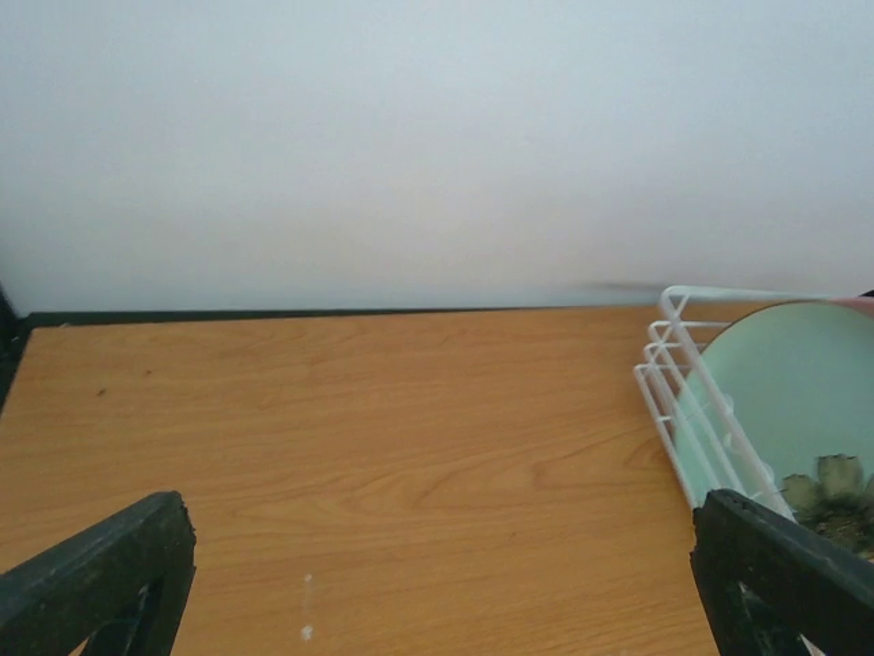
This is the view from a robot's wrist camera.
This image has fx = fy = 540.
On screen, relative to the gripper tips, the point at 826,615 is lower.
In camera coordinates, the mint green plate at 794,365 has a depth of 42 cm.
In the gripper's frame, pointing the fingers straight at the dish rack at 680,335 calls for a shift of 20 cm to the right and 12 cm down.
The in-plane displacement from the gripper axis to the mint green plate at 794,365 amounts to 28 cm to the right and 13 cm down.
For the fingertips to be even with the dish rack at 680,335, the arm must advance 33 cm.
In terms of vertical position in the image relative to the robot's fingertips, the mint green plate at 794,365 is further up.
